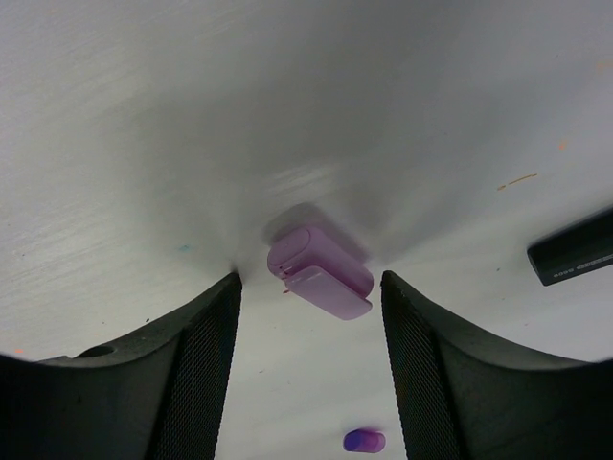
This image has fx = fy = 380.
(1) If the small stubby purple cap seen at (x=367, y=441) switched sides relative to the gripper, would it end up on the camera's left?
Solution: yes
(2) Judging by the camera image, is 'the gripper is not to the left of the small stubby purple cap seen at (x=367, y=441)' false or true?
Solution: false
